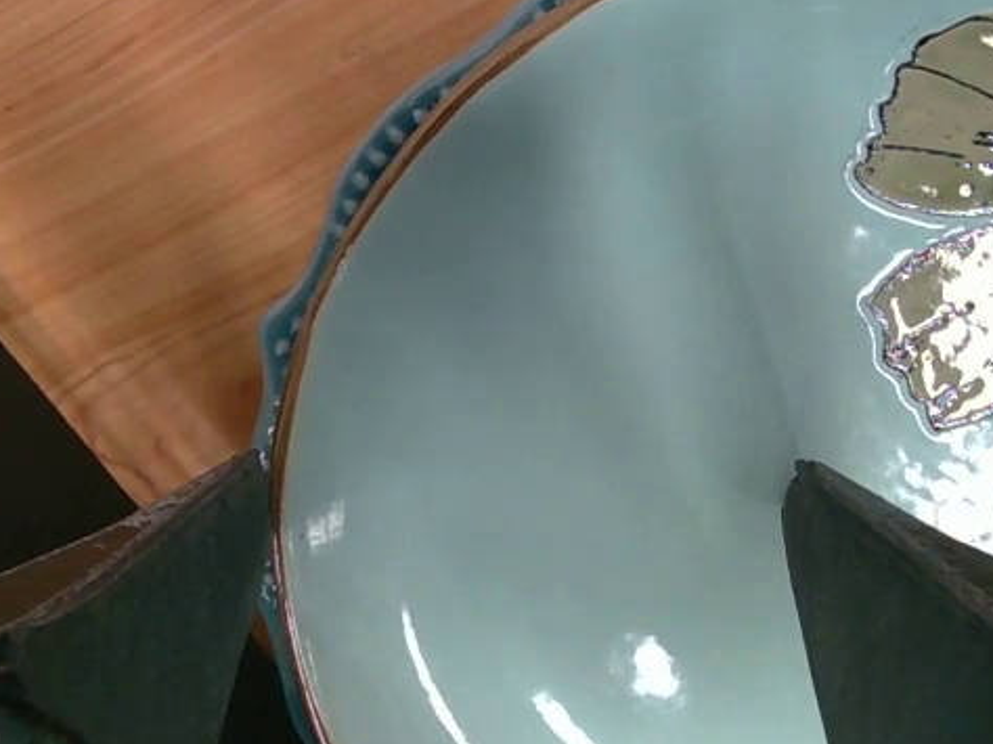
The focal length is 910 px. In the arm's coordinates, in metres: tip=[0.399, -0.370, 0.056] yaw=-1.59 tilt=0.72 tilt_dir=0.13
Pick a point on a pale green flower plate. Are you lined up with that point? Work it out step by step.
Pale green flower plate: pixel (910, 198)
Going straight down, the gripper lands at: (530, 470)
Offset right in the picture: about 0.058 m
Offset up in the picture: about 0.046 m
Picture right, in the arm's axes = (cos(yaw), sin(yaw)) = (cos(-1.59), sin(-1.59)) = (-0.019, -1.000)
Picture up, in the arm's axes = (-sin(yaw), cos(yaw)) = (1.000, -0.019)
Move = offset right * picture right + offset up * picture up = 0.058 * (-0.019, -1.000) + 0.046 * (1.000, -0.019) = (0.045, -0.059) m
Goal = tip + move = (0.399, -0.370) + (0.045, -0.059) = (0.444, -0.429) m
Distance to move = sqrt(0.045^2 + (-0.059)^2) = 0.074 m
Lined up (within 0.02 m)? 0.074 >= 0.02, so no
